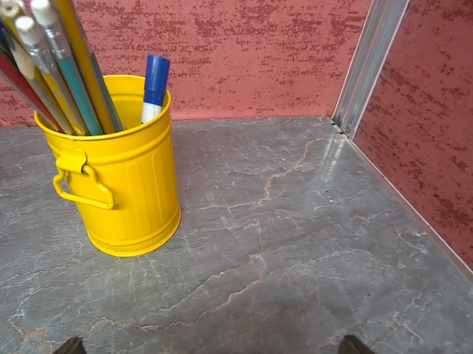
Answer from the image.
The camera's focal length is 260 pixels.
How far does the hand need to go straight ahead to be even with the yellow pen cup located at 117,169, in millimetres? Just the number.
98

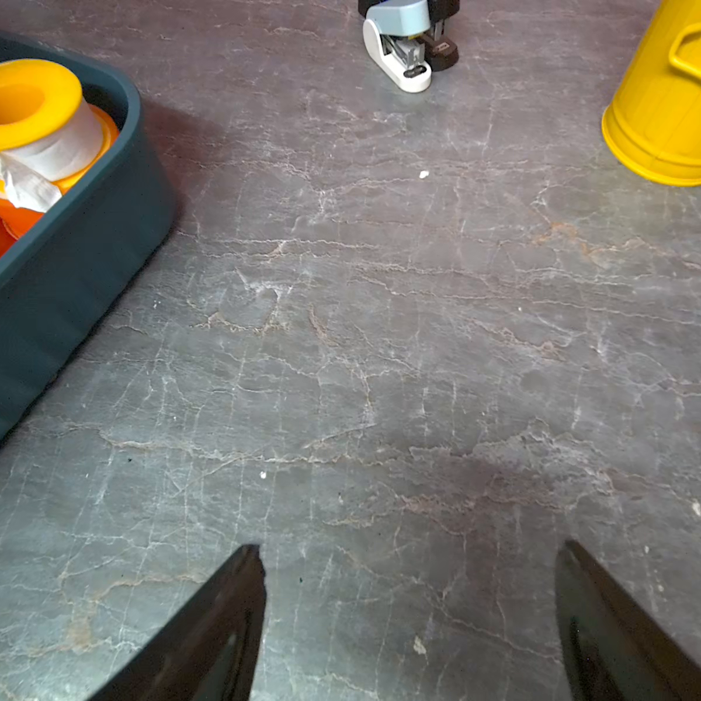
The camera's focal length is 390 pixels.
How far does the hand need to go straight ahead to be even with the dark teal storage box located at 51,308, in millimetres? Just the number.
103

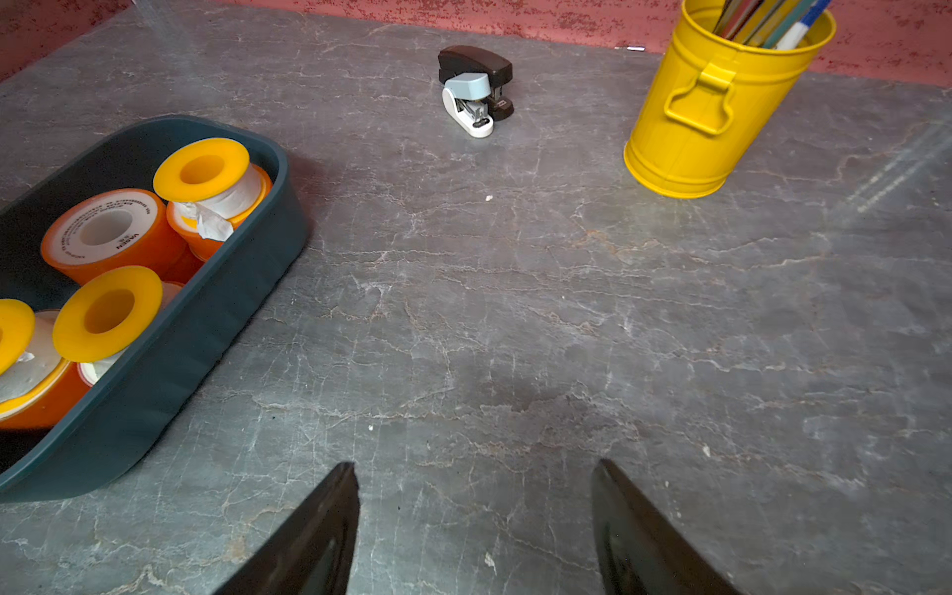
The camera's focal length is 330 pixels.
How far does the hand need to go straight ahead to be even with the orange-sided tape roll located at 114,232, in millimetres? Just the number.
168

